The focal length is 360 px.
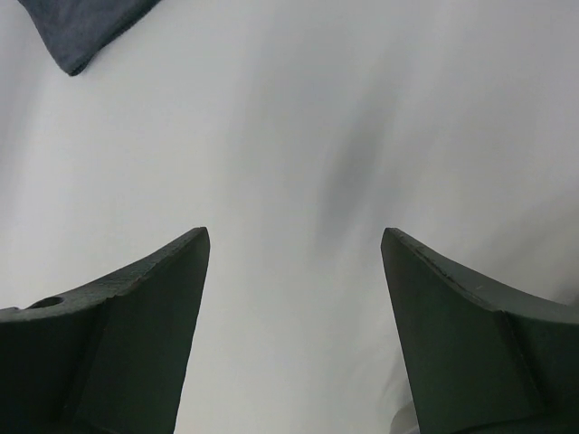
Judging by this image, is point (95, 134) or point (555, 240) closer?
point (555, 240)

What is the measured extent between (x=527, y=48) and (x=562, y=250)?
0.160 meters

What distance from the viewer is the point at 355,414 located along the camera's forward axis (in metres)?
0.311

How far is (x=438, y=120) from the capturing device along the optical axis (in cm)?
28.9

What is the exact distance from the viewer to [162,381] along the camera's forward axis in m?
0.103

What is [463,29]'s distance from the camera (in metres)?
0.284

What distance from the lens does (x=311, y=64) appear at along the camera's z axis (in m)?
0.314

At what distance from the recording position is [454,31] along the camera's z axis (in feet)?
0.938

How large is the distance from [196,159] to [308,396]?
24.4 cm

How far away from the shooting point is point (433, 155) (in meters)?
0.291

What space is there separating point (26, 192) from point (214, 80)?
0.253 meters

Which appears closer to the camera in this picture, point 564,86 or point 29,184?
point 564,86

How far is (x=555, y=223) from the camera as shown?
27.1 cm

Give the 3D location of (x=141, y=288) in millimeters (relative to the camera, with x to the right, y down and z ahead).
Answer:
(-38, 17, 87)

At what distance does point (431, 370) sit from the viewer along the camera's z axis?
0.345 ft

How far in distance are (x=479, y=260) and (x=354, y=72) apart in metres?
0.189

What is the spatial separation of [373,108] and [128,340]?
0.273 metres

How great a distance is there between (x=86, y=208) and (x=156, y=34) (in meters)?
0.193

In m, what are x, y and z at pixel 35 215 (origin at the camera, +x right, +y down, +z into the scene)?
(-0.287, -0.005, 0.390)

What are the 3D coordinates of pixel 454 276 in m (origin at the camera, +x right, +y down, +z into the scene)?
(0.044, 0.015, 0.096)

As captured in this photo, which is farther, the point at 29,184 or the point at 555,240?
the point at 29,184
